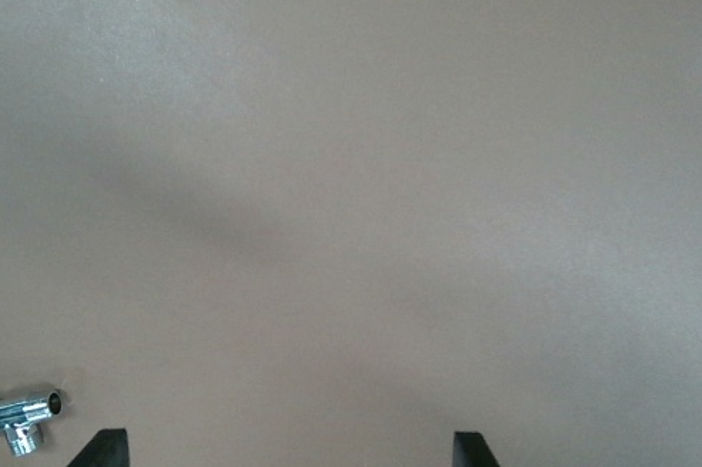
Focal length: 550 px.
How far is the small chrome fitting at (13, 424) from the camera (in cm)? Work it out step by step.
True size ≈ 3.8 cm
Edge pixels: (9, 399), (19, 454)
Apparent size = sqrt((19 - 9)^2 + (454 - 399)^2) = 56 px
Depth = focal length * true size / apparent size = 550 * 3.8 / 56 = 37.3 cm
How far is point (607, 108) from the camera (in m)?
0.323
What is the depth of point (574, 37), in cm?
31.9
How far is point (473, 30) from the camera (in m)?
0.321
